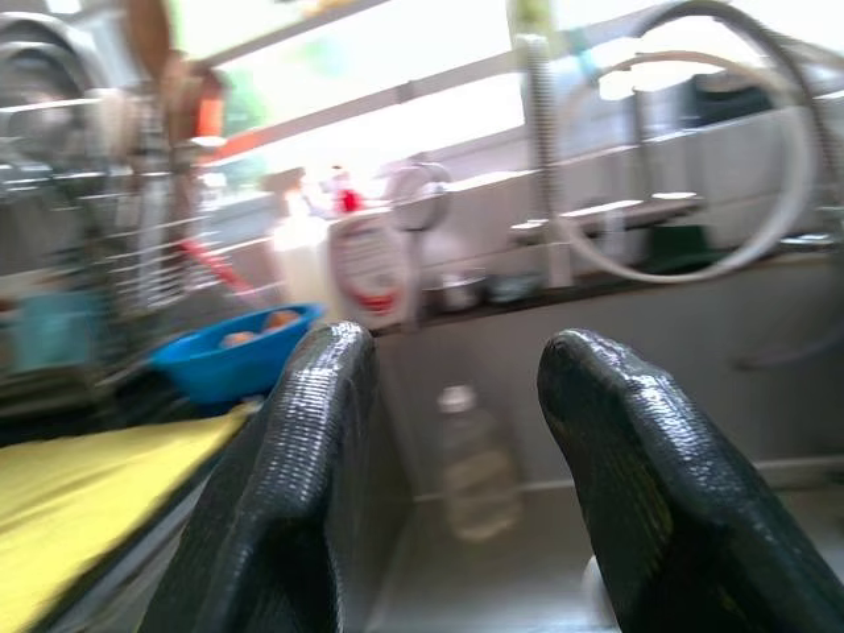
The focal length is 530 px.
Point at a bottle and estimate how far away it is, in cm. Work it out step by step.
Position in the image: (475, 462)
Edge pixels: (470, 385), (485, 540)
Size in pixels = √((485 − 470)² + (540 − 385)²) = 156 px
Actual size ≈ 16.1 cm
Depth = focal length × actual size ÷ size in pixels = 530 × 16.1 ÷ 156 = 54.7 cm
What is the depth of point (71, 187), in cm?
50.9
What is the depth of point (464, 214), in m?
0.595
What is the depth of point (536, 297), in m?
0.543
